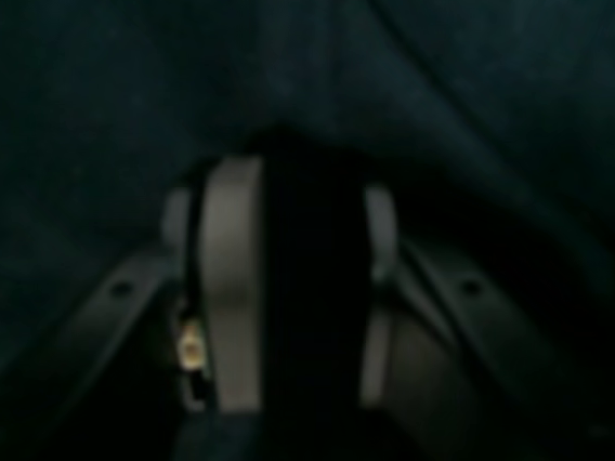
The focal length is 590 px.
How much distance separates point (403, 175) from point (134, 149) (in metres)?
0.057

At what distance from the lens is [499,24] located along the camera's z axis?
0.320ft

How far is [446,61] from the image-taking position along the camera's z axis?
9.9 centimetres

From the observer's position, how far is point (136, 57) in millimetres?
121

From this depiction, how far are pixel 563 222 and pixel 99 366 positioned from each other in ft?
0.238

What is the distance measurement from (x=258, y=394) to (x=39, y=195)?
2.90 inches

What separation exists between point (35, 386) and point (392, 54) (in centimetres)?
7.4

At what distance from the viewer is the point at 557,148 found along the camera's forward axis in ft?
0.312

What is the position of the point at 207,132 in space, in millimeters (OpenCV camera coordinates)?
(-20, -19, 118)

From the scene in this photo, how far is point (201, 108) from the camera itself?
117 mm

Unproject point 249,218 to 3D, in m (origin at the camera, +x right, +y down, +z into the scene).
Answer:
(-0.009, -0.002, 0.092)

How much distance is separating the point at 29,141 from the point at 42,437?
0.304 ft

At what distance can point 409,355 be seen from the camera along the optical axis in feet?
0.292

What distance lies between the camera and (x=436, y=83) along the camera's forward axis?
0.100 meters

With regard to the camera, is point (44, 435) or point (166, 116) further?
point (166, 116)

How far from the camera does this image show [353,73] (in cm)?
10.2

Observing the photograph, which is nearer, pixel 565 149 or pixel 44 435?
pixel 44 435

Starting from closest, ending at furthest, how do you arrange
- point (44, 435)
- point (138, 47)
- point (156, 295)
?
point (44, 435) → point (156, 295) → point (138, 47)

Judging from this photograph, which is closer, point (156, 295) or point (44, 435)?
point (44, 435)

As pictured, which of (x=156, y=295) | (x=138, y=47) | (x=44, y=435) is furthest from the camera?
(x=138, y=47)

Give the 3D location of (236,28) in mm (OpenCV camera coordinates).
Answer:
(-13, -38, 111)

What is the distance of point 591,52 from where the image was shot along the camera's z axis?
99 millimetres

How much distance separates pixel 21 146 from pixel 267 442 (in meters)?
0.086
